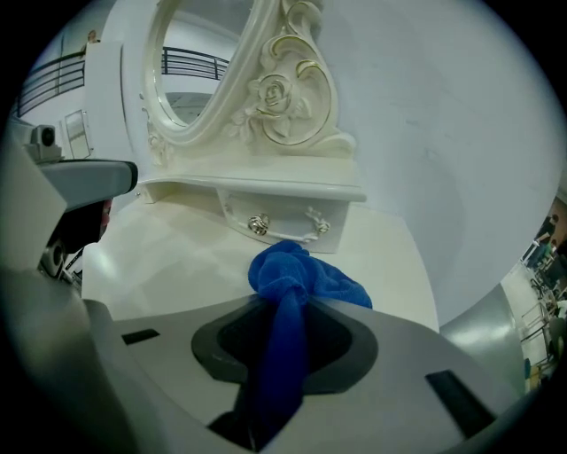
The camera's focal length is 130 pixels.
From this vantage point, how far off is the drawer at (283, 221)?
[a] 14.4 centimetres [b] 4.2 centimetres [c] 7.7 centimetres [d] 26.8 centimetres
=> [a]
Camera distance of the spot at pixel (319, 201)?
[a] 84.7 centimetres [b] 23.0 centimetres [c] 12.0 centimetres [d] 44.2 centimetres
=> [c]
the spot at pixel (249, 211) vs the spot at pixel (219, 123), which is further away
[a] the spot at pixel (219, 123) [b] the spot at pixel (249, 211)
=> [a]
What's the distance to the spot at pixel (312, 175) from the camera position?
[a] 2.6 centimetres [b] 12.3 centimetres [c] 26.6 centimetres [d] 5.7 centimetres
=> [b]
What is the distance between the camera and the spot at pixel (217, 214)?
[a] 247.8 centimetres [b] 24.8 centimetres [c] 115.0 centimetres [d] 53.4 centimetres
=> [b]
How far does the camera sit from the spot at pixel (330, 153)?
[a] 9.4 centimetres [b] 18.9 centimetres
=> [b]
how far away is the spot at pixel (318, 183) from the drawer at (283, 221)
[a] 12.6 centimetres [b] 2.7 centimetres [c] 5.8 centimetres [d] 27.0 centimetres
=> [c]
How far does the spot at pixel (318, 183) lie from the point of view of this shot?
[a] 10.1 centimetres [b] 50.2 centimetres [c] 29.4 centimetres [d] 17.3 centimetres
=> [a]
